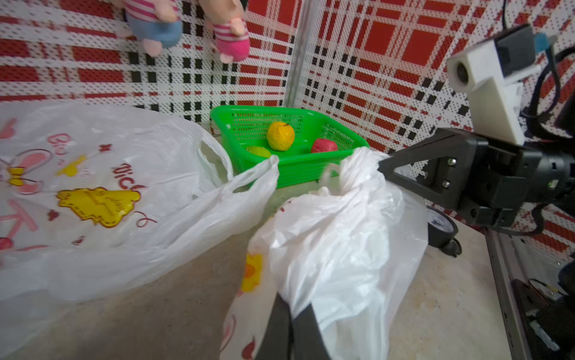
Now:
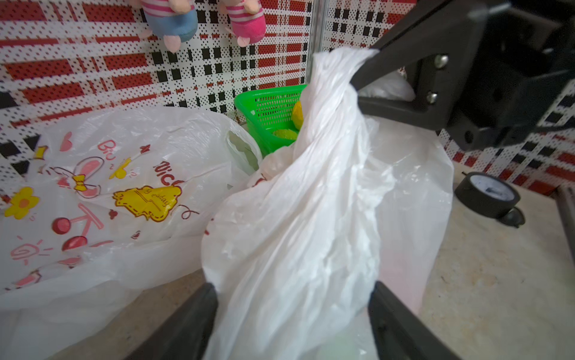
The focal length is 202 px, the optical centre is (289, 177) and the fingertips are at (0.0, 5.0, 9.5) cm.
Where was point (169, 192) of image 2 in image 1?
[126, 196]
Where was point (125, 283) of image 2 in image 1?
[57, 294]
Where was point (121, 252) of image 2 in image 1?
[56, 259]
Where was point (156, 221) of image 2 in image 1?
[105, 226]
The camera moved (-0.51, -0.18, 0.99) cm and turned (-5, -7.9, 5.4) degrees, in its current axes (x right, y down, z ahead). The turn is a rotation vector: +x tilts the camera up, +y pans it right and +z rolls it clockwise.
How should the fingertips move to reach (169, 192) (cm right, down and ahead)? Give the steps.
Match in image 1: (126, 196)
Lens distortion: small
With the camera's turn undone = (126, 196) rotated by (5, 7.9, -5.4) degrees = (170, 190)
Shift in y = 190 − 192 = -2 px, too small to triangulate
Depth ≈ 29.5 cm
Right of the camera ≈ -17.7 cm
Down from the camera ≈ 1.9 cm
From the fingertips = (right, down, depth) − fingertips = (-17.7, 1.9, 29.5) − (0.0, 5.0, 9.5) = (-17.7, -3.1, 20.0) cm
Between the fingers? no
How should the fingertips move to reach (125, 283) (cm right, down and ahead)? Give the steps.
Match in image 1: (57, 294)
Lens distortion: small
With the camera's turn undone = (57, 294) rotated by (5, 7.9, -5.4) degrees = (130, 275)
Shift in y = 275 − 283 = -8 px, too small to triangulate
Depth ≈ 18.9 cm
Right of the camera ≈ -15.5 cm
Down from the camera ≈ 9.3 cm
From the fingertips = (right, down, depth) − fingertips = (-15.5, 9.3, 18.9) − (0.0, 5.0, 9.5) = (-15.5, 4.3, 9.4) cm
Between the fingers? no
